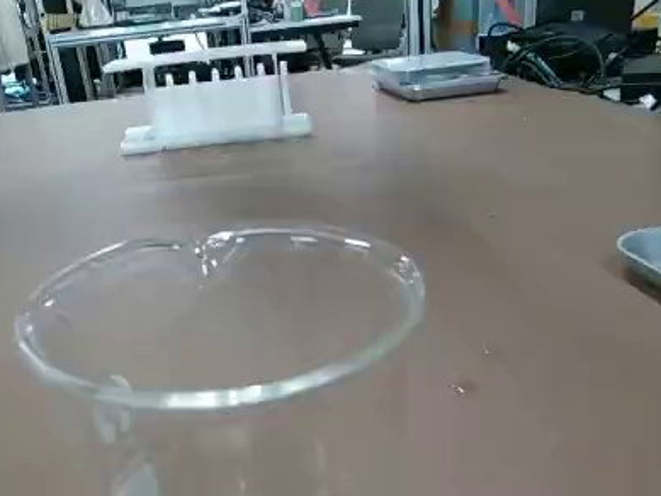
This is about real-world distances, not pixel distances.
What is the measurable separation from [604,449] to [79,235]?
0.402 metres

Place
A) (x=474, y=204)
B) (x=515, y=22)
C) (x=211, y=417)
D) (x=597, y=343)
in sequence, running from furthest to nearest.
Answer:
1. (x=515, y=22)
2. (x=474, y=204)
3. (x=597, y=343)
4. (x=211, y=417)

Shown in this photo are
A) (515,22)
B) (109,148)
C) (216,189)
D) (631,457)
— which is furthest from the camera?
(515,22)

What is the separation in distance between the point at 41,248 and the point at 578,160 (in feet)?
1.434

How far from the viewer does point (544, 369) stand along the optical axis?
0.272 m

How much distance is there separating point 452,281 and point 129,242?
23.6 cm

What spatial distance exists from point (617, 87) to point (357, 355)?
72.0 cm

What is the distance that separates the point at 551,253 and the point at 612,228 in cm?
6.1

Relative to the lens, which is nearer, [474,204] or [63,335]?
[63,335]

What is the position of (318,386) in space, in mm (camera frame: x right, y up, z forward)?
(-5, -52, 245)

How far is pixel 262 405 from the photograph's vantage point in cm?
19.9

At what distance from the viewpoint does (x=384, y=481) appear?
21.5 cm

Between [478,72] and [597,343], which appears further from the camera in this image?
[478,72]

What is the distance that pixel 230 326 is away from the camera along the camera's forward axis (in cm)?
18.4

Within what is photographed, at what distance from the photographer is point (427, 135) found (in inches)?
28.34

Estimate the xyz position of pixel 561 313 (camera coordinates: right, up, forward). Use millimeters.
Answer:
(110, -32, 318)

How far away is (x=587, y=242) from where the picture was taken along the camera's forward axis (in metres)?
0.403

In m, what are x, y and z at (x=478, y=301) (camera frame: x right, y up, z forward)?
(0.074, -0.028, 0.337)

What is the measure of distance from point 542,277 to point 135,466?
0.247 metres

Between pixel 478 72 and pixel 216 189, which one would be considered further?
pixel 478 72

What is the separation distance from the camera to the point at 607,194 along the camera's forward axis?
0.483 m

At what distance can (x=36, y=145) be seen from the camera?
87.6 centimetres

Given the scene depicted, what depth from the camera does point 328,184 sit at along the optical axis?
0.571 meters
